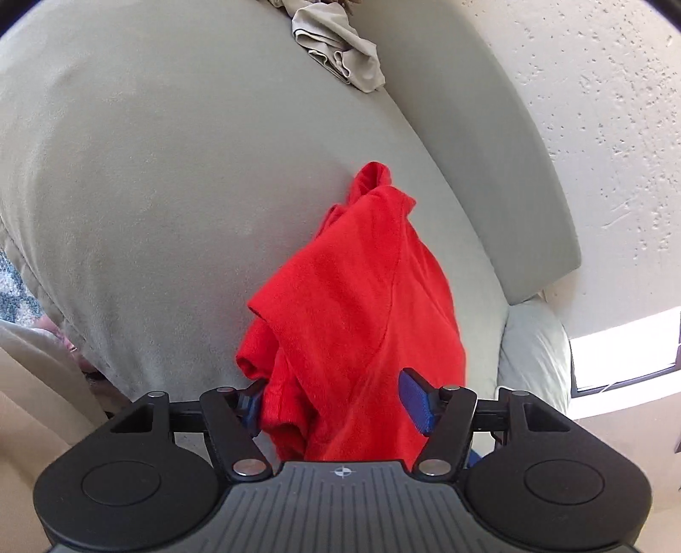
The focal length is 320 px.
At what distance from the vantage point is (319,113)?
0.250 meters

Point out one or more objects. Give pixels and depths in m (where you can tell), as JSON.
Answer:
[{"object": "red shirt", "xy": [358, 294]}, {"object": "headboard", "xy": [490, 162], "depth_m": 0.578}, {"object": "crumpled beige garment", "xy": [341, 47], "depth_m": 0.314}, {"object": "grey bed sheet", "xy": [170, 192]}]

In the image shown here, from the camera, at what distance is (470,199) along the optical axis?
61.7cm

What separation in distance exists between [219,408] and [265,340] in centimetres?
4.8

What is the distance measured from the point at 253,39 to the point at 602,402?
5.549 ft

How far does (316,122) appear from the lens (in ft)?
0.792

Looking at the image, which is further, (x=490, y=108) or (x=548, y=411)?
(x=490, y=108)

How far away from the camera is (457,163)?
58.7 cm

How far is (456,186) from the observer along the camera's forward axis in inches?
23.94

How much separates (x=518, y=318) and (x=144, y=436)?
29.54 inches

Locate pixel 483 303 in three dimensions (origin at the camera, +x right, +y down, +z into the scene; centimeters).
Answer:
(22.1, 0.9, 46.9)

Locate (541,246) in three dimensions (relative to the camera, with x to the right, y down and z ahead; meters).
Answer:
(0.473, -0.125, 0.647)

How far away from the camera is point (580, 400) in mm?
1133

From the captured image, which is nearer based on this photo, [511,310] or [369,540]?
[369,540]

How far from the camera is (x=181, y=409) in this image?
3.35 inches

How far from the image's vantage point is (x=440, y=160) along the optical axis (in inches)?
23.04

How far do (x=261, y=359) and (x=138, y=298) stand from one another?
0.210ft

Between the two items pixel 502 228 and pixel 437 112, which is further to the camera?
pixel 502 228
